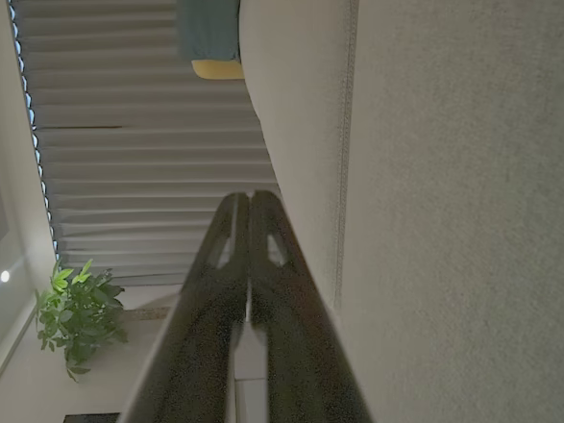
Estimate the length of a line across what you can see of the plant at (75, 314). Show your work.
True size ≈ 67.7 cm
Opposite edges: (42, 342), (113, 284)
Apparent size = √((113 − 42)² + (342 − 284)²) = 92 px
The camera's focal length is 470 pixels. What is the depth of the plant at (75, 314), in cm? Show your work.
Depth = focal length × true size ÷ apparent size = 470 × 67.7 ÷ 92 = 345.9 cm
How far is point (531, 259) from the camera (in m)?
0.173
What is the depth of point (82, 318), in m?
3.572
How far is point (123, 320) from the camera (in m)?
3.903
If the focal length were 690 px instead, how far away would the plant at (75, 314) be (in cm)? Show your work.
Depth = focal length × true size ÷ apparent size = 690 × 67.7 ÷ 92 = 507.8 cm
